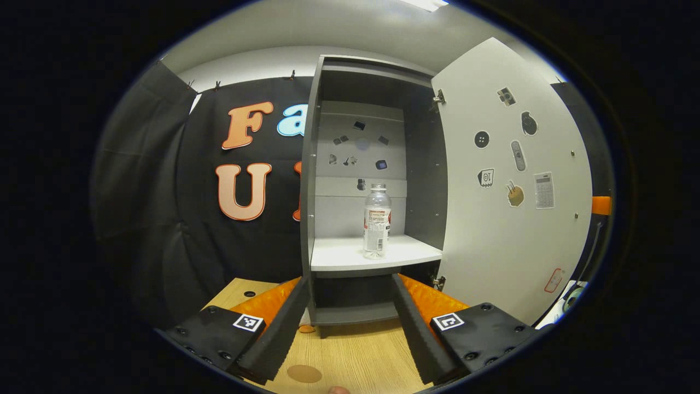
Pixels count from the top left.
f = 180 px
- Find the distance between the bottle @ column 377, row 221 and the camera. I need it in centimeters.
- Approx. 39.7 centimeters
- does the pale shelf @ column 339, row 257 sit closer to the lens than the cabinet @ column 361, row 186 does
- Yes
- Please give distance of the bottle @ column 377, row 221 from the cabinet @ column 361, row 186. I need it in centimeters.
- Approx. 27.6 centimeters
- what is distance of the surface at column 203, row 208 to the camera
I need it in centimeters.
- Approx. 71.3 centimeters
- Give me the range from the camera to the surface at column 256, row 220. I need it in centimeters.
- Approx. 75.2 centimeters
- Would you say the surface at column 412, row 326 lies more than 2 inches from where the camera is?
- Yes
